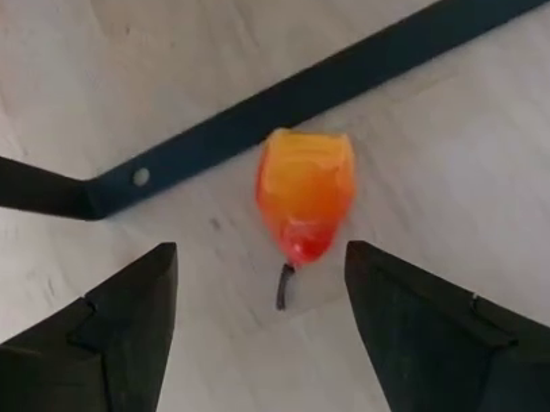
What width must the gripper clear to close on the orange-yellow pear-shaped fruit located at (x=304, y=188)? I need it in centimeters. Digits only. Answer: 2.4
Quick question, how long is the orange-yellow pear-shaped fruit located at (x=304, y=188)? I need it in centimeters. Digits only. Answer: 3.5
